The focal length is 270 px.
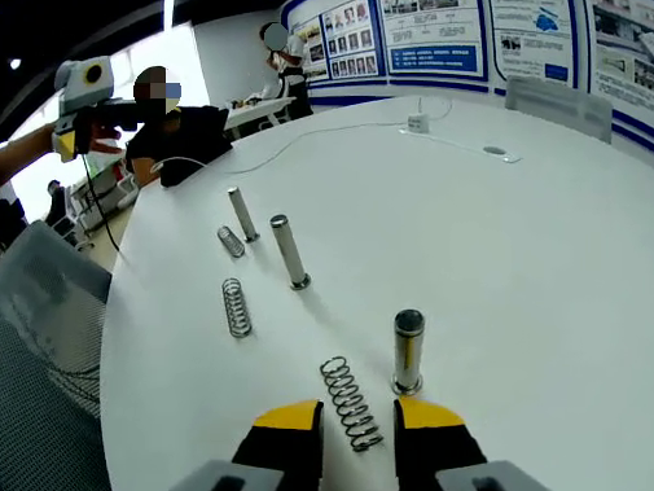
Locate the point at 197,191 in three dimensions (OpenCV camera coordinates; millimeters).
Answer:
(-245, -106, 468)

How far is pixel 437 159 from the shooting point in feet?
1.195

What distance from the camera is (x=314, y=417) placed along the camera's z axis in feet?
0.291

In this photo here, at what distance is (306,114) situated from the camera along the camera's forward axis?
245.6 cm

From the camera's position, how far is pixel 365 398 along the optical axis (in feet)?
0.409

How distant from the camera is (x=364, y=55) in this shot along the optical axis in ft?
8.705

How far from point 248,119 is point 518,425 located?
238.0 centimetres

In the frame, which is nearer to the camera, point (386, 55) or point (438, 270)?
point (438, 270)

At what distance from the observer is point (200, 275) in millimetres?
247

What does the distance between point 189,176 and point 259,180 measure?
28.6 centimetres

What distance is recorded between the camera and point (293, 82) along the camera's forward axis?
233.2 centimetres

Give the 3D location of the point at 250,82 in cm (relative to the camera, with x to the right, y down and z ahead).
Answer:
(-137.8, -281.5, 397.9)

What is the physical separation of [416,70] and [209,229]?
2.735 m

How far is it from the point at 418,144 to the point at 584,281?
360 mm

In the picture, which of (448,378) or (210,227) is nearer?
(448,378)

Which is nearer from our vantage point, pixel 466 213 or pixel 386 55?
pixel 466 213

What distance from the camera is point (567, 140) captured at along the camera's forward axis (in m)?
0.443

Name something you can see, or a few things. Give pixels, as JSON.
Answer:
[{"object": "mesh chair", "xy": [18, 342]}]
